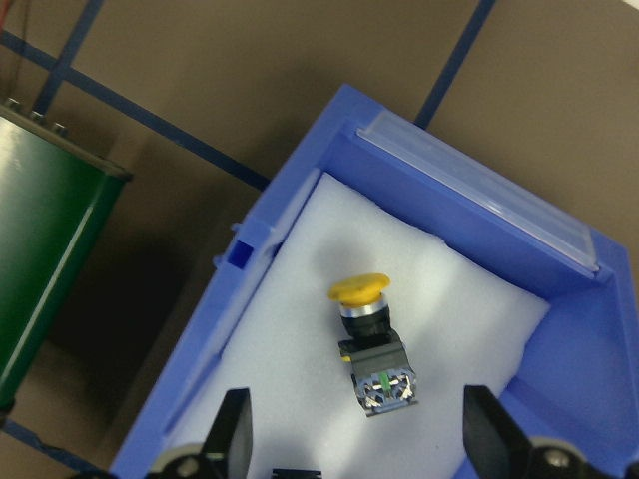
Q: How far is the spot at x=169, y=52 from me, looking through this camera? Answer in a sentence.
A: The camera is separated from the spot at x=169, y=52 by 31 cm.
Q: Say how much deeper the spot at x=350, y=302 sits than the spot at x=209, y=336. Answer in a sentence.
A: The extra depth of the spot at x=350, y=302 over the spot at x=209, y=336 is 9 cm.
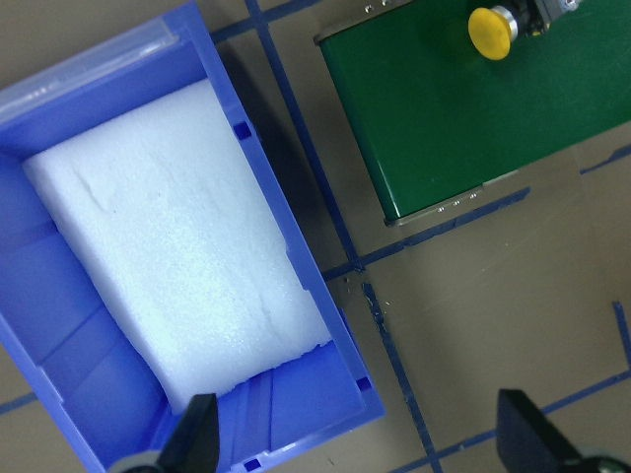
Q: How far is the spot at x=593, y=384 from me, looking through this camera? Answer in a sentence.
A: The camera is separated from the spot at x=593, y=384 by 50 cm.
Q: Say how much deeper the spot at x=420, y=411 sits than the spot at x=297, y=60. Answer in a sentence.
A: The extra depth of the spot at x=420, y=411 over the spot at x=297, y=60 is 9 cm.
